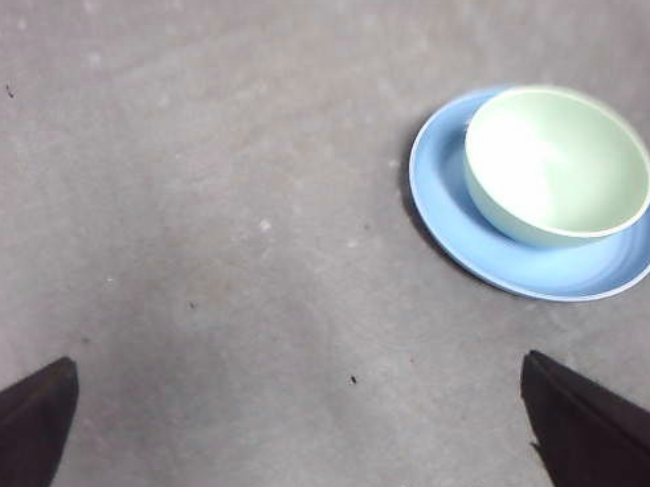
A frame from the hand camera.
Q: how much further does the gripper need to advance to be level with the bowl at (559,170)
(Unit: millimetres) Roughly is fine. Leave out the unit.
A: 381
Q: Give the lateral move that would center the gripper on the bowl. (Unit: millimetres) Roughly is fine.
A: right: 212
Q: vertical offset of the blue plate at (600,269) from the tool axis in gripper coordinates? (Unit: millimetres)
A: down: 117
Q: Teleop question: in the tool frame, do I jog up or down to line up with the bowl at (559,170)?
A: down
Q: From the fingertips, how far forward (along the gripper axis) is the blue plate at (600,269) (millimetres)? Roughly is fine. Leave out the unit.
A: 308
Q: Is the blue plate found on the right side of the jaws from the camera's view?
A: Yep
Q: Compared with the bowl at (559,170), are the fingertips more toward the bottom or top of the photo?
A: Bottom
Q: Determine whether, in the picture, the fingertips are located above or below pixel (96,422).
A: Above
